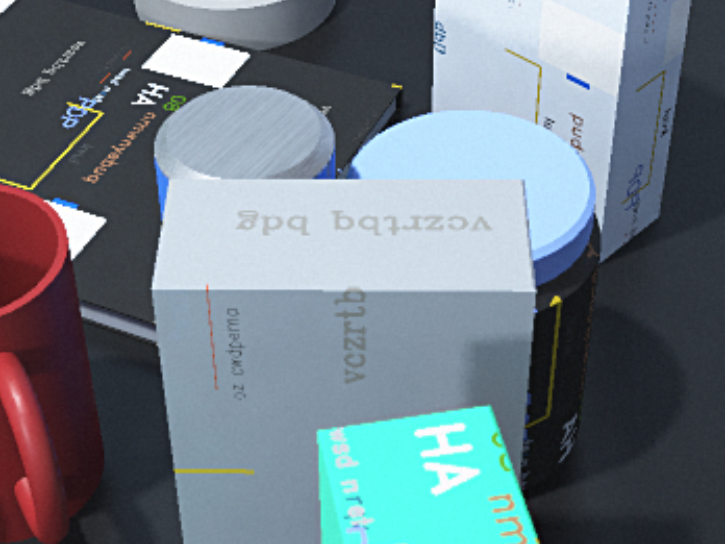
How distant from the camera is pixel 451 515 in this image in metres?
0.309

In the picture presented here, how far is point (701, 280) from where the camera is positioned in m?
0.612

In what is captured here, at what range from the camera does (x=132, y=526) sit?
52.6cm

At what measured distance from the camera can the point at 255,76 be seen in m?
0.691

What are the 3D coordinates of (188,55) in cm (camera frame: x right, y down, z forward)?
(-7.7, -9.6, 70.3)

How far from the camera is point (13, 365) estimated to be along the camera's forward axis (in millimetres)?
460

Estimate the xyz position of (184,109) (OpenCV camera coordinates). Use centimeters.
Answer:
(-5.3, -4.8, 47.1)

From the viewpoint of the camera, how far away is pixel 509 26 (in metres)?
0.584

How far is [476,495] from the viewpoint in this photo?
31.2 centimetres

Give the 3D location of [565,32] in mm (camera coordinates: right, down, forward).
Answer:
(72, -84, 565)

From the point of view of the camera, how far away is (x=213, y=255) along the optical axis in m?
0.377

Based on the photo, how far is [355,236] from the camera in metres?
0.382
